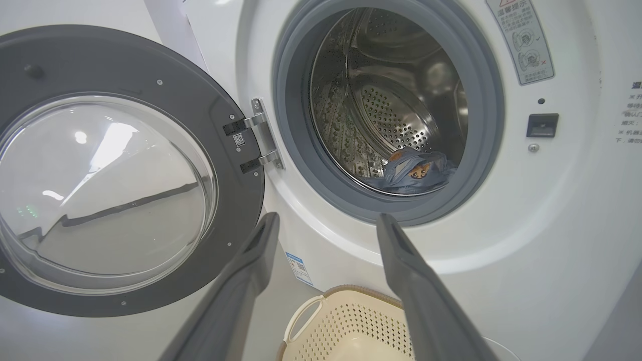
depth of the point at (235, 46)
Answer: Approximately 37.7 centimeters.
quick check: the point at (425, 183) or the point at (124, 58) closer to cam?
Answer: The point at (124, 58) is closer to the camera.
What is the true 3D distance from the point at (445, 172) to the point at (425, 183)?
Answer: 5.7 centimeters or so.
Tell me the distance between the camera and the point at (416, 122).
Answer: Looks like 62.3 centimeters.
